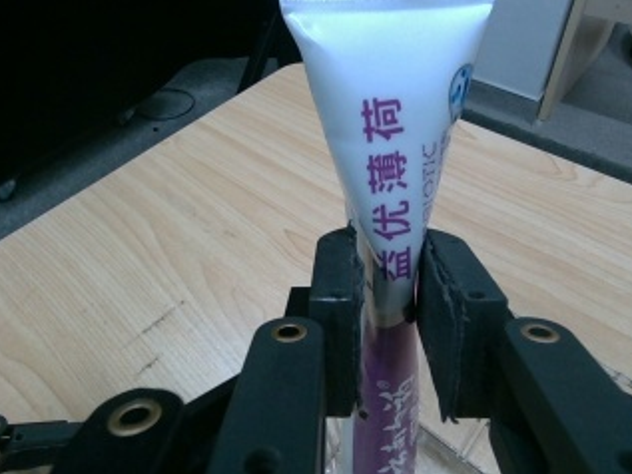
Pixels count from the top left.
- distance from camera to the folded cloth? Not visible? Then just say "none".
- none
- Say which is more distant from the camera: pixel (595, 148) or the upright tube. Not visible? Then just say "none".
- Pixel (595, 148), I'd say.
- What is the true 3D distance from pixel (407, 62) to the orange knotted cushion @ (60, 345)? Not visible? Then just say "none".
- none
